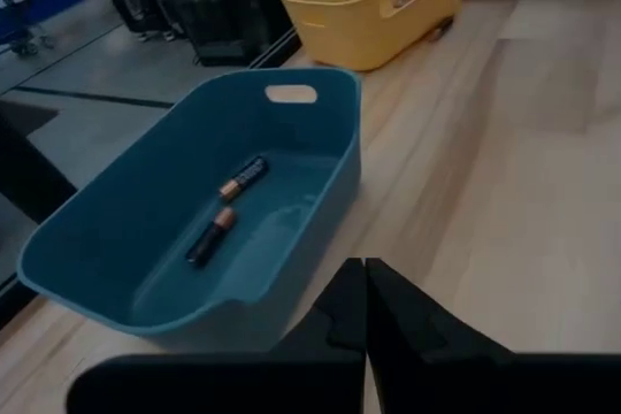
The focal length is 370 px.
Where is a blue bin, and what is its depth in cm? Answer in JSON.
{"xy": [102, 262], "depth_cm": 24.0}
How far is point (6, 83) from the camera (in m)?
3.522
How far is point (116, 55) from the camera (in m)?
3.525
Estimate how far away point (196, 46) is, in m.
2.809
